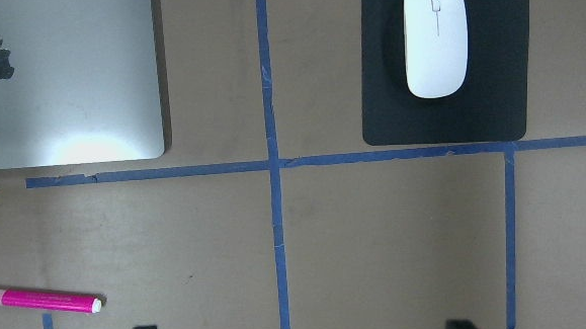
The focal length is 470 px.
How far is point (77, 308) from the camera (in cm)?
47.8
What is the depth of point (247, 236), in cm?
48.1
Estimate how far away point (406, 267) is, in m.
0.486
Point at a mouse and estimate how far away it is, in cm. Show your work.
Location: (435, 36)
Opposite edges: (405, 38), (468, 38)
Size in pixels = 468 - 405 = 63 px
Real size ≈ 5.9 cm
Depth = focal length * real size / size in pixels = 470 * 5.9 / 63 = 44.0 cm
